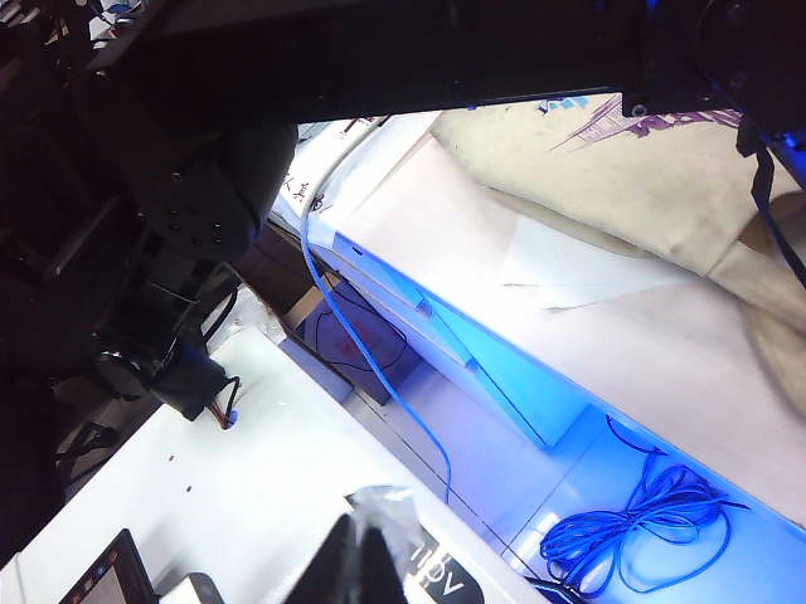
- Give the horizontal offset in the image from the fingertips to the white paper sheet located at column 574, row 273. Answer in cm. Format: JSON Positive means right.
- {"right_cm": 13.2}
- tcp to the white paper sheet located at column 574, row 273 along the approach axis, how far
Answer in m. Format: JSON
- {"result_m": 0.338}
